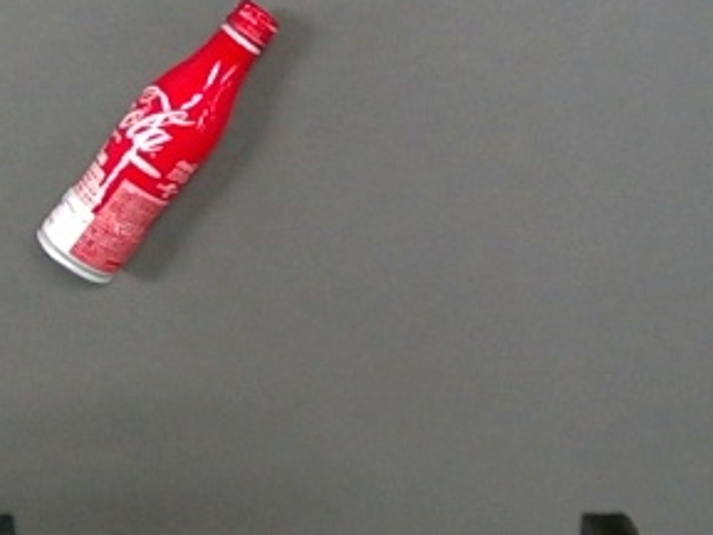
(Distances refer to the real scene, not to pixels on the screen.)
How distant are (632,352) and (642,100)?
159mm

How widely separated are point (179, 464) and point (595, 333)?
0.28 metres

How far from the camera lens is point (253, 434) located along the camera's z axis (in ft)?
2.04

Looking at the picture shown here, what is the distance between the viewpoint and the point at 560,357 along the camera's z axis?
0.61 m

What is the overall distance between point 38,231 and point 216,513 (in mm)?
215

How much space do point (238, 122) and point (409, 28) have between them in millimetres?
120

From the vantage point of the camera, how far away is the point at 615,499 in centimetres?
62.5

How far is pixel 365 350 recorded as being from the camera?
61.1 centimetres

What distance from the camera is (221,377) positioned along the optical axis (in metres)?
0.61

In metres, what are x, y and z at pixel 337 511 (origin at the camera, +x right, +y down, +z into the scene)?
(-0.012, 0.157, 0.629)

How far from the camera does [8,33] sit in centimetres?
58.0

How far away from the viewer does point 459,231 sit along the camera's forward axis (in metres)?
0.60

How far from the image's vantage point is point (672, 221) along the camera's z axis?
0.59 metres

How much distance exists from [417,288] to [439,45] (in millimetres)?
151

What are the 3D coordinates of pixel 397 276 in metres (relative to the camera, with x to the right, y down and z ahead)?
(0.026, 0.005, 0.602)

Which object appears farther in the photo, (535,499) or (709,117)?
(535,499)

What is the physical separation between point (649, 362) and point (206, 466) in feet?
0.95

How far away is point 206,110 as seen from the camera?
1.777ft

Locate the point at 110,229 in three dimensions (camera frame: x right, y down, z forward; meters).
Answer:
(-0.143, -0.023, 0.552)

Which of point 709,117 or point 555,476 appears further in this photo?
point 555,476
